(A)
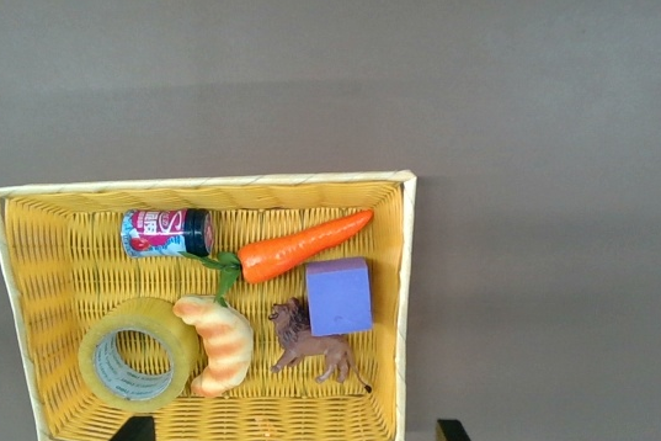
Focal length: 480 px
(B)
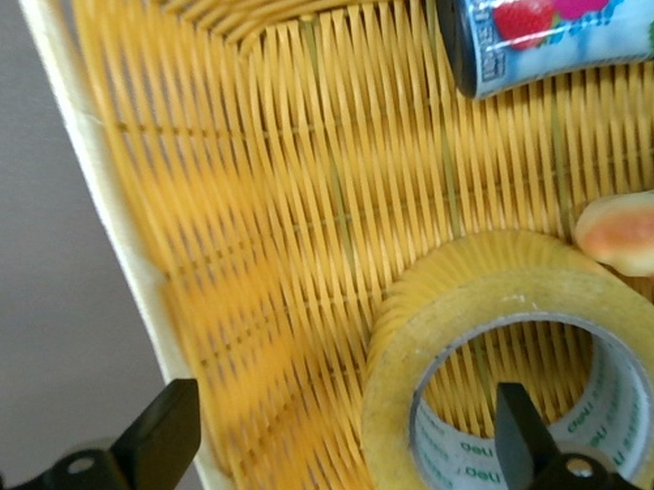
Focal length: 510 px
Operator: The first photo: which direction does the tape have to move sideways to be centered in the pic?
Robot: right
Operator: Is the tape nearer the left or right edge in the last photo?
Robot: right
